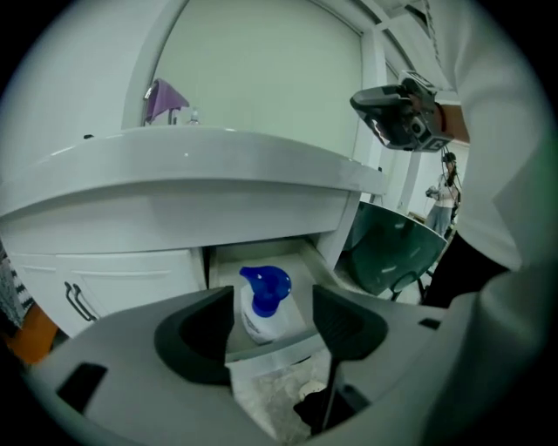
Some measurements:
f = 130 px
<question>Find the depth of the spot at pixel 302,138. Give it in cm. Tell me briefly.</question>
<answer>Looks like 83.4 centimeters.</answer>
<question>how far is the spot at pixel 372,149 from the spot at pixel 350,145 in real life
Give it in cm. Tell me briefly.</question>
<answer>About 20.7 centimeters.</answer>
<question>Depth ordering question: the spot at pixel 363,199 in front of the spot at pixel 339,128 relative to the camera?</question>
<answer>No</answer>
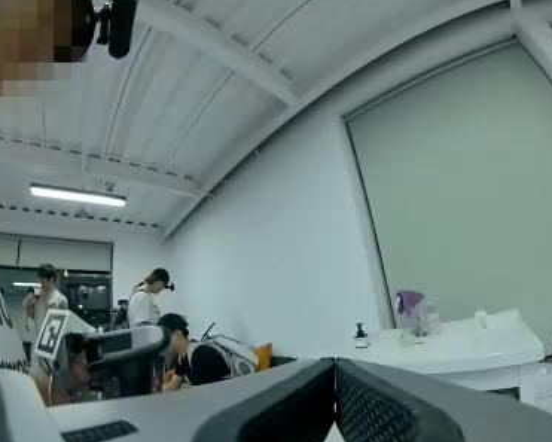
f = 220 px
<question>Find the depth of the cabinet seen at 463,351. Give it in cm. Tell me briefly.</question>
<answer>Looks like 54.2 centimeters.</answer>
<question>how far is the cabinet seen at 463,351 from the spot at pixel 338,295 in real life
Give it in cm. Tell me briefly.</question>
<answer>About 90.4 centimeters.</answer>
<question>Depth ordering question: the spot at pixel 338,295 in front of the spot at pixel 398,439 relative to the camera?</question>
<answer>No</answer>
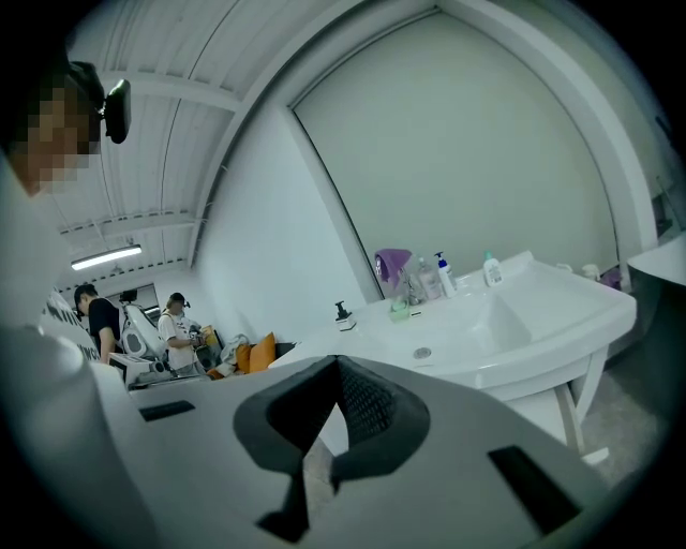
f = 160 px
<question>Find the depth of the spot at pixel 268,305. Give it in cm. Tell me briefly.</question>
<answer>Looks like 142.5 centimeters.</answer>
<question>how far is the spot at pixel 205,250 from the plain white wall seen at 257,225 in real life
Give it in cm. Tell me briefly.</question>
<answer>About 197.7 centimeters.</answer>
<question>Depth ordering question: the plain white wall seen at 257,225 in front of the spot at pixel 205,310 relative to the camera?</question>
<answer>Yes</answer>
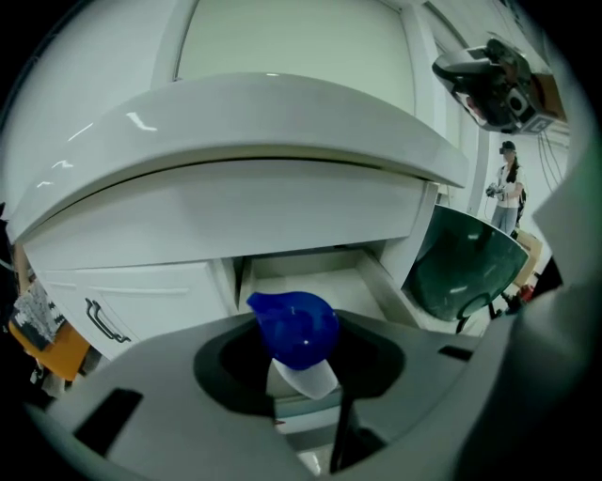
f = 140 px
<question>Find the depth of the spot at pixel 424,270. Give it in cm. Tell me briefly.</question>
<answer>Looks like 69.2 centimeters.</answer>
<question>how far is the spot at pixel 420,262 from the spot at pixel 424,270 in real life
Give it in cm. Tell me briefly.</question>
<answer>About 5.8 centimeters.</answer>
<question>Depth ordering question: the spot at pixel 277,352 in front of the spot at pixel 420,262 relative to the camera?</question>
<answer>Yes</answer>
